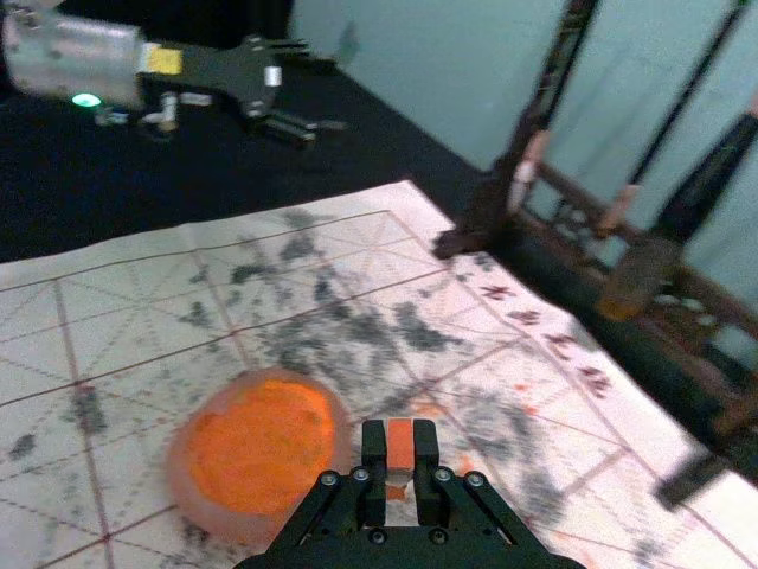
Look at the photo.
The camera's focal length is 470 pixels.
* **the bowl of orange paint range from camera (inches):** 9.6
